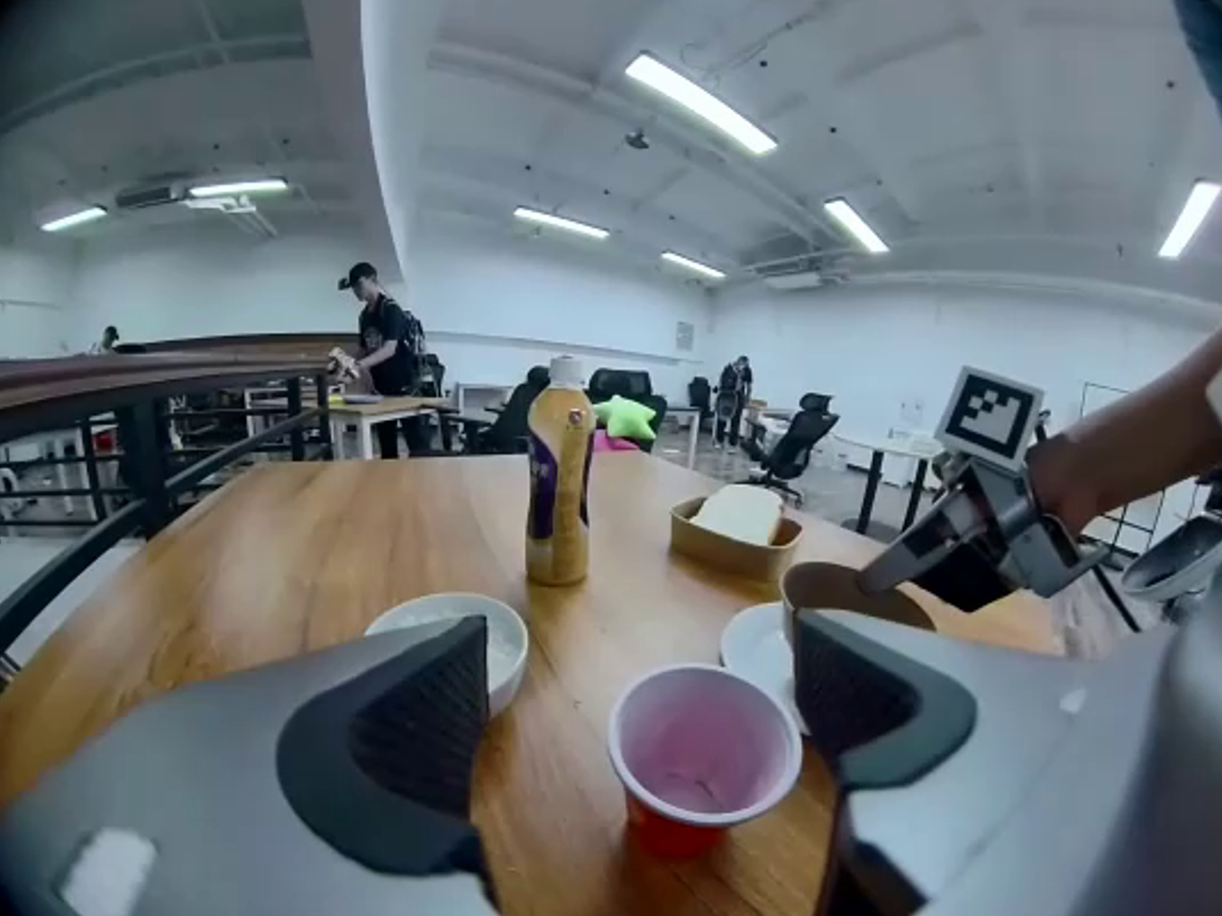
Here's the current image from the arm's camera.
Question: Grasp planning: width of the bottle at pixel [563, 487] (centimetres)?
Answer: 5.0 centimetres

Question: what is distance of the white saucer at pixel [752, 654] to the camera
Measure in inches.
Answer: 9.5 inches

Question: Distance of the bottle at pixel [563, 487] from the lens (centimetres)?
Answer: 29.9 centimetres

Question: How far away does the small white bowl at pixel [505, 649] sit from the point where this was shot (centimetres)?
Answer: 18.9 centimetres

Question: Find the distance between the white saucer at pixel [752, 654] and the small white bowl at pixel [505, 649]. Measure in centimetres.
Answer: 18.2 centimetres

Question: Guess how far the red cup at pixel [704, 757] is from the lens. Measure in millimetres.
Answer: 134 millimetres

